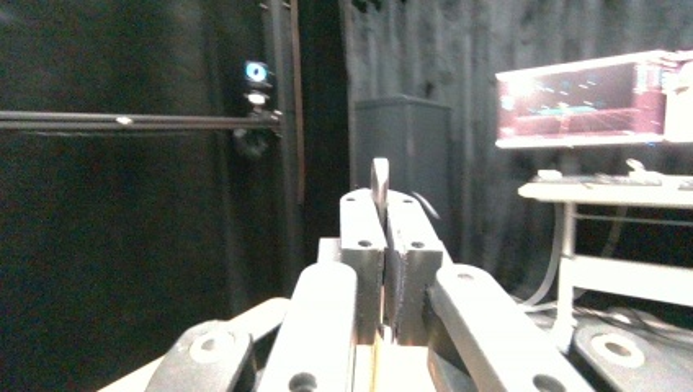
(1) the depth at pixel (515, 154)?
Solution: about 1.88 metres
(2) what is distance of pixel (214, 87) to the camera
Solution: about 1.43 metres
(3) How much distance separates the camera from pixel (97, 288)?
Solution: about 1.09 metres
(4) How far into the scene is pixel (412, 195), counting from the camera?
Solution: about 1.61 metres
